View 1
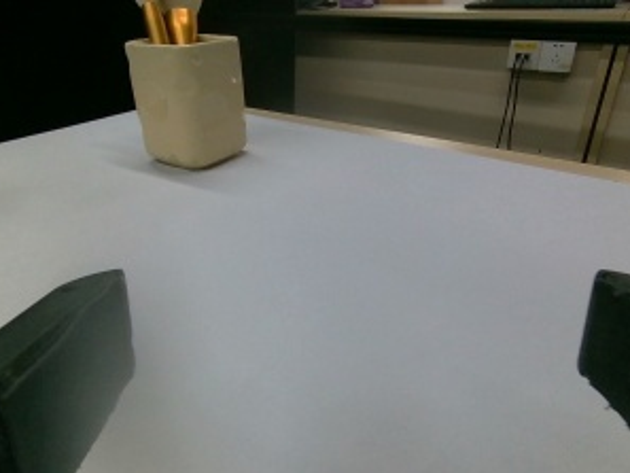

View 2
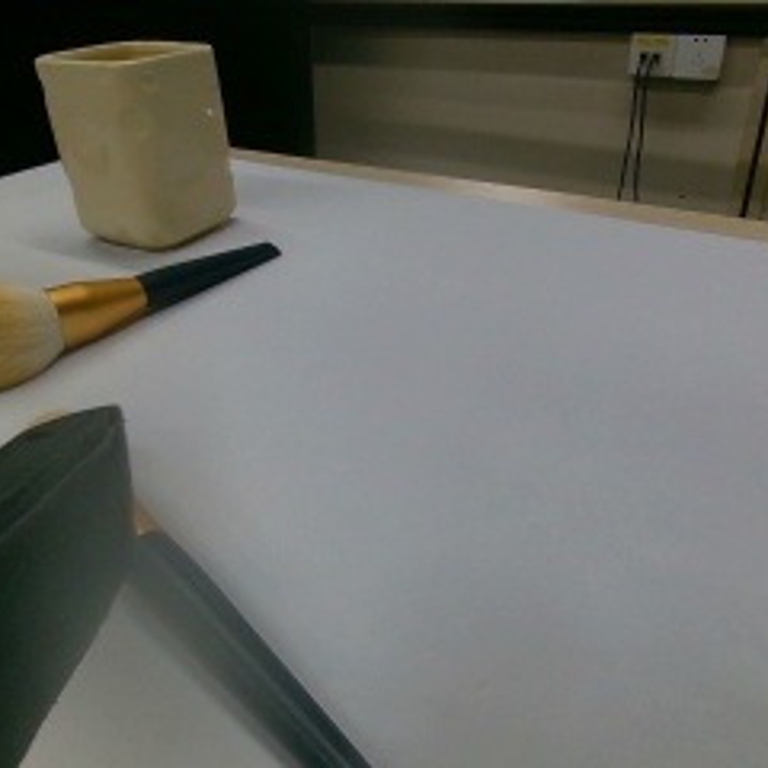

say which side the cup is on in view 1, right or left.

left

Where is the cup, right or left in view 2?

left

